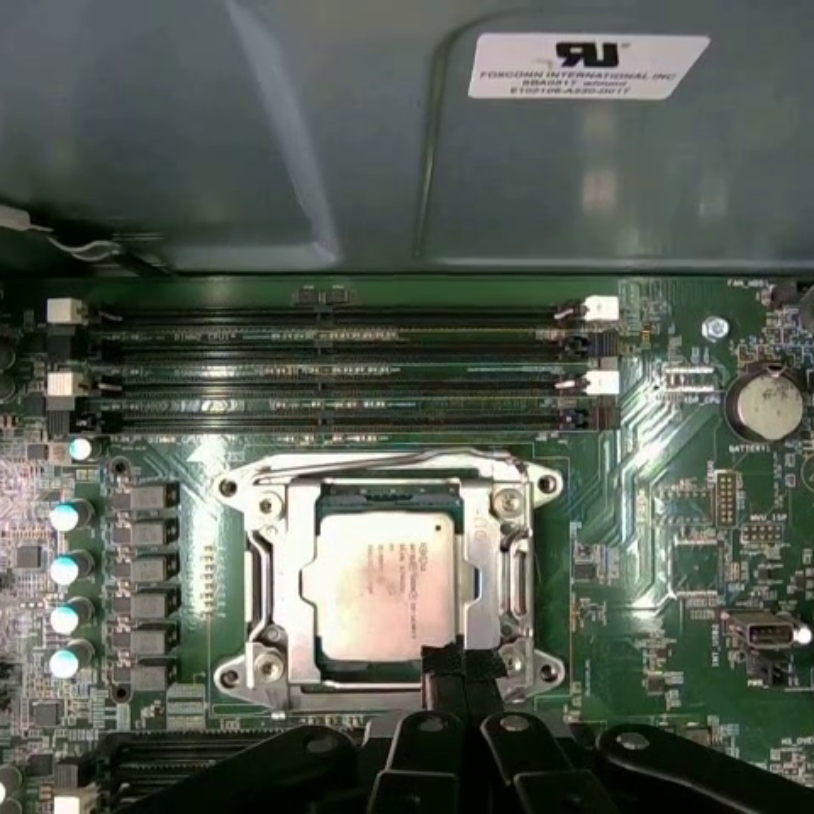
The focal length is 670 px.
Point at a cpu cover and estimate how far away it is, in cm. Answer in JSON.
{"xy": [272, 585], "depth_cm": 19.3}
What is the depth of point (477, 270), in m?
0.199
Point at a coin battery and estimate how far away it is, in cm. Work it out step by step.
Location: (763, 406)
Opposite edges: (728, 422), (800, 389)
Span in pixels = √((800 − 728)² + (422 − 389)²) = 79 px
Physical span ≈ 2.3 cm
Distance = focal length × physical span ÷ span in pixels = 670 × 2.3 ÷ 79 = 19.5 cm
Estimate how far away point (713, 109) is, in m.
0.103
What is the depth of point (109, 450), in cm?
19.7
